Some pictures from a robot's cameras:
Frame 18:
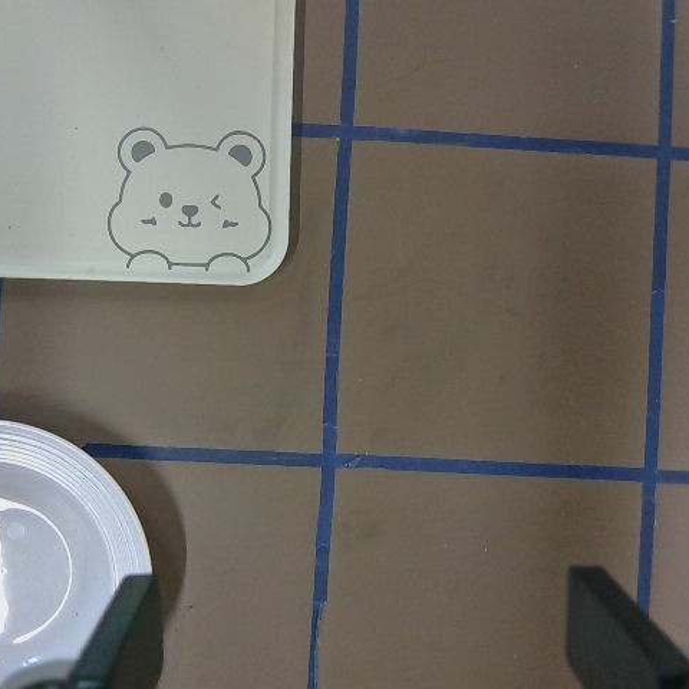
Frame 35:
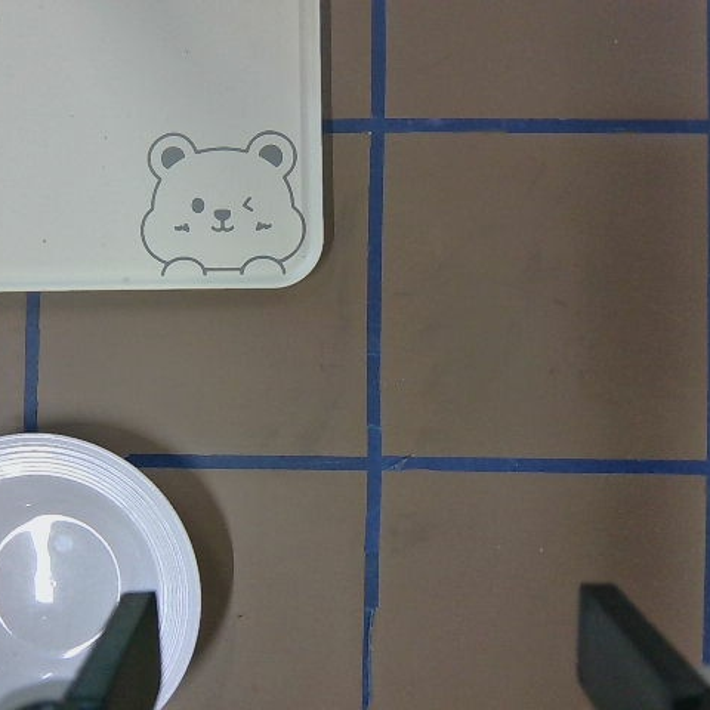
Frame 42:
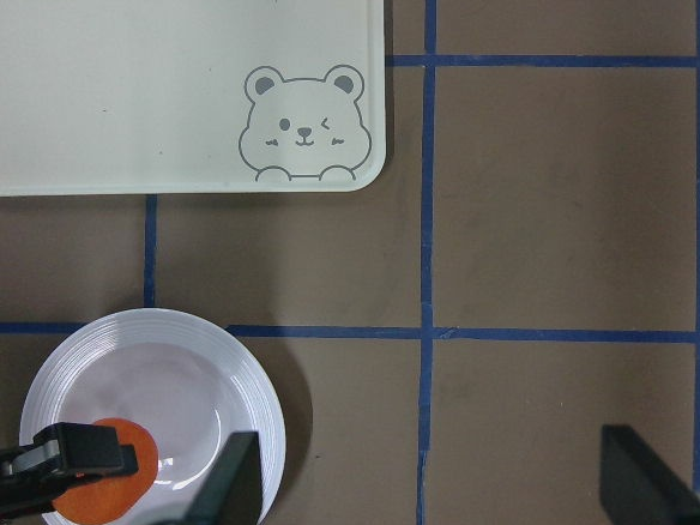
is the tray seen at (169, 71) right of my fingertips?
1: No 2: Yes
1
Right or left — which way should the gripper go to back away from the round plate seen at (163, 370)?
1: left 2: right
2
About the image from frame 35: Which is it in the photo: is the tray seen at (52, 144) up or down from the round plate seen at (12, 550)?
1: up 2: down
1
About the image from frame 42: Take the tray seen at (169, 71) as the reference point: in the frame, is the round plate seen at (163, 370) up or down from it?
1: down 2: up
1
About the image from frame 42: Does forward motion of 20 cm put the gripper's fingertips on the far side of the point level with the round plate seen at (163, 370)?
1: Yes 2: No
2
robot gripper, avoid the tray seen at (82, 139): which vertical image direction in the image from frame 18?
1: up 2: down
2
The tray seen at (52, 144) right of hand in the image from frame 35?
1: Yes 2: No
2
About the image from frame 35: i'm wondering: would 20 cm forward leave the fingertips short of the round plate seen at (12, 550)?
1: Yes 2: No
1
